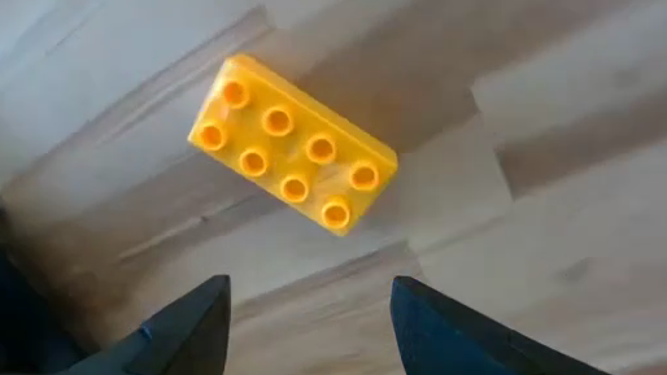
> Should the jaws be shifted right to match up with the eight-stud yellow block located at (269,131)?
No.
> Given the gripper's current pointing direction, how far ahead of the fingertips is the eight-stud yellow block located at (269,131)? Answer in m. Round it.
0.04 m.
